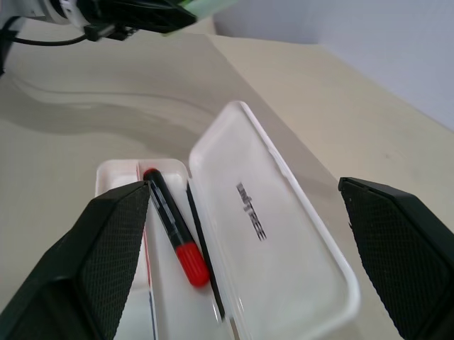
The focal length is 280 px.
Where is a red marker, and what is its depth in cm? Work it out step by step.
Position in the image: (186, 249)
Edge pixels: (167, 232), (185, 223)
Span in the image = √((185 - 167)² + (232 - 223)²) = 20 px
Real span ≈ 1.8 cm
Depth = focal length · real span / span in the image = 280 · 1.8 / 20 = 25.2 cm
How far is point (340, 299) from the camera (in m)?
0.146
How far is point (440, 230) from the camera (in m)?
0.063
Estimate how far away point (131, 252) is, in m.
0.082
